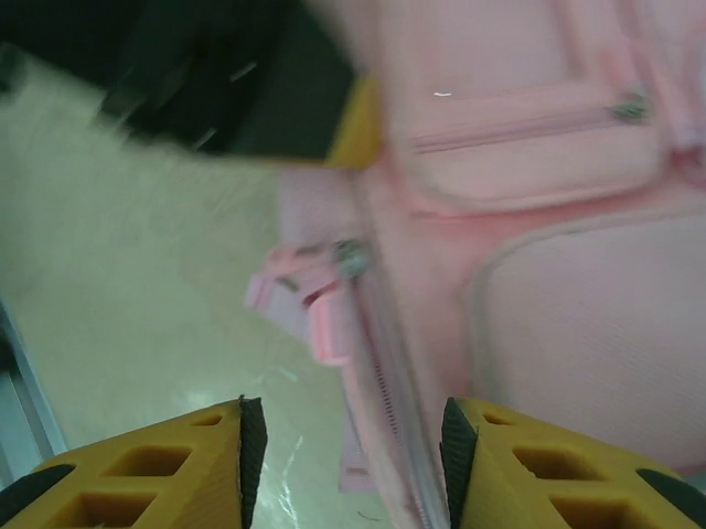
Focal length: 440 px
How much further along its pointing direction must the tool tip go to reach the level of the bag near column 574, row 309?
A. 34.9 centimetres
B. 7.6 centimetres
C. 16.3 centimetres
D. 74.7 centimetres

B

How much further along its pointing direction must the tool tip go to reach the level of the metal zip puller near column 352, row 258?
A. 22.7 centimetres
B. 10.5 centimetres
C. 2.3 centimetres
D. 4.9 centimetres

B

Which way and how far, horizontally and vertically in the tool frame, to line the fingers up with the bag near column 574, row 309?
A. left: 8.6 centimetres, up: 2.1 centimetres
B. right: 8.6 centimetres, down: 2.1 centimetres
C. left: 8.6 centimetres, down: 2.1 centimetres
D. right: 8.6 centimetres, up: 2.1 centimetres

B

